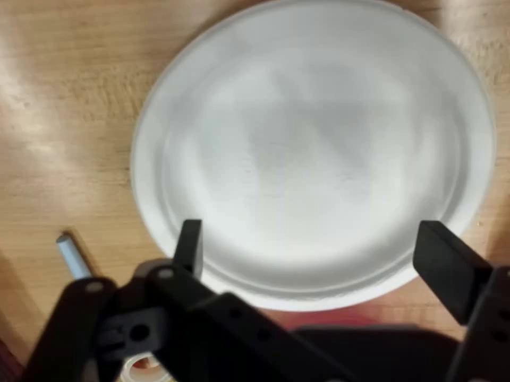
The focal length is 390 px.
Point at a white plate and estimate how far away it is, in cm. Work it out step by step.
Position in the image: (314, 136)
Edge pixels: (132, 155), (494, 155)
Apparent span = 494 - 132 = 362 px
Actual span ~ 15.7 cm
Distance = focal length * actual span / apparent span = 390 * 15.7 / 362 = 16.9 cm
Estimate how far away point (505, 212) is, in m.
0.194
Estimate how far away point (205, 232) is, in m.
0.203
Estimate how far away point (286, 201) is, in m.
0.194
